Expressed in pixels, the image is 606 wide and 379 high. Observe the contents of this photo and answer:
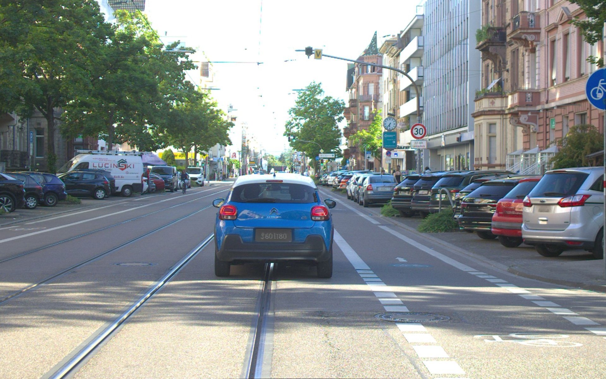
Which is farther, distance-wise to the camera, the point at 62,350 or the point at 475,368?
the point at 62,350

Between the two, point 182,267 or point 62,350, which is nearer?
point 62,350

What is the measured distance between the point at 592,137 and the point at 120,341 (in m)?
34.1

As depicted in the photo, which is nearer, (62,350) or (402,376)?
(402,376)

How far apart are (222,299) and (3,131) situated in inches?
2157

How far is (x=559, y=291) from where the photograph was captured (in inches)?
559

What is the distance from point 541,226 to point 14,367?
41.7 ft

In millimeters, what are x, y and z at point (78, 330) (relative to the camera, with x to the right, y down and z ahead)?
(-2121, 1376, 10329)

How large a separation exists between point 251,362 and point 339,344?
3.64ft

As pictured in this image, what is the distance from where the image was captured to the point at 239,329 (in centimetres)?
1054

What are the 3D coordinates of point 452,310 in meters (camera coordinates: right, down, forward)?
(1.68, 1.37, 11.97)

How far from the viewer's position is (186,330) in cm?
1050

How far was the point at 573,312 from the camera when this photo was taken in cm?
1196

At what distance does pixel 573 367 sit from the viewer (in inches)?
338

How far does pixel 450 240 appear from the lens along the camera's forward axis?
25.8m

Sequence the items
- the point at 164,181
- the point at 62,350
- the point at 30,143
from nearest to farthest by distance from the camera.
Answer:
the point at 62,350, the point at 30,143, the point at 164,181

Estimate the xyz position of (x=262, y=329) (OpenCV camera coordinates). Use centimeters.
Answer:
(-38, 138, 1050)

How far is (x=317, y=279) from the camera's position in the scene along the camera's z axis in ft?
51.1

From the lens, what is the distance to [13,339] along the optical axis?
32.3 ft

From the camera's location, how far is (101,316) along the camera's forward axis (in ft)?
36.8

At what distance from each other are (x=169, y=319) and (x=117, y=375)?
317cm

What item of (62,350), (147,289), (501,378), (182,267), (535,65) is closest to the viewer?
(501,378)

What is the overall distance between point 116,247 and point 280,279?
6.82 meters
